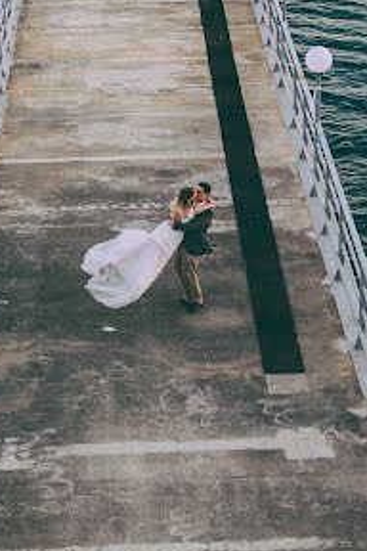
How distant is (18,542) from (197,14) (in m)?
18.0

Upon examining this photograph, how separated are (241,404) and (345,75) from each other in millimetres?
22232

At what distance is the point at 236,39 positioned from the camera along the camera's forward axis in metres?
31.4

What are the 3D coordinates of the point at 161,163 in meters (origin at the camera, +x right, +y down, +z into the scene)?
(-0.36, -1.85, 25.75)

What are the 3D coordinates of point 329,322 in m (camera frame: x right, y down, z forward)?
(1.96, 0.63, 20.81)

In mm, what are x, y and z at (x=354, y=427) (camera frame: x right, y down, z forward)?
(2046, 1816, 18616)

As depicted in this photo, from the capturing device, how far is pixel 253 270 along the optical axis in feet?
73.0

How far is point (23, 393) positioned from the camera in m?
19.4

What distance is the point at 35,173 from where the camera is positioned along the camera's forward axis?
25.4m

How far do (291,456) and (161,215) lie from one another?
265 inches

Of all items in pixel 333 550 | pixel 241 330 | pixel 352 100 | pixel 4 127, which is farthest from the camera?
pixel 352 100

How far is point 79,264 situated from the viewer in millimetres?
22503

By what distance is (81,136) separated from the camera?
26780 millimetres

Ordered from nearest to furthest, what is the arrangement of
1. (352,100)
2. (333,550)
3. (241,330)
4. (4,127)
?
(333,550) < (241,330) < (4,127) < (352,100)

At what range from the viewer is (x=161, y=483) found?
17783mm

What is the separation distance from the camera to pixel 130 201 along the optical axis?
960 inches

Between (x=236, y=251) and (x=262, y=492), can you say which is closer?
(x=262, y=492)

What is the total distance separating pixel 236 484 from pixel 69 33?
15971 mm

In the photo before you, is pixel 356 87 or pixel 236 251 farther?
pixel 356 87

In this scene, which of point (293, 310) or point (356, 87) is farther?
point (356, 87)

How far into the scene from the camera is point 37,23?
32.2 meters

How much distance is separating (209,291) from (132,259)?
1226mm

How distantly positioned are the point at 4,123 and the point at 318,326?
8883mm
